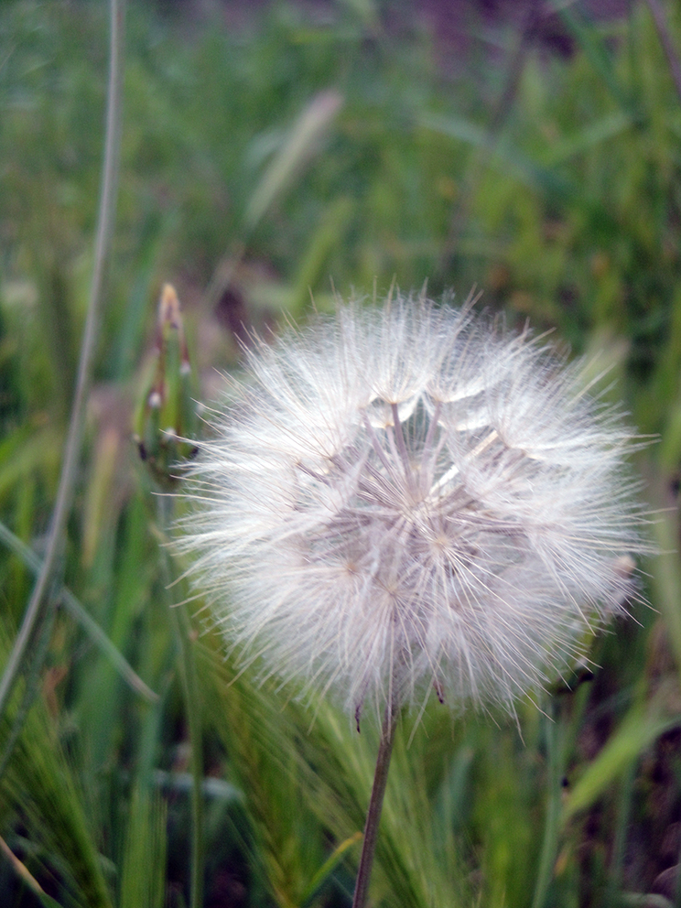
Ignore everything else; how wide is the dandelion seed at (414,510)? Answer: Approximately 58 mm
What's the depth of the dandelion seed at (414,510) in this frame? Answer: Approximately 154 mm
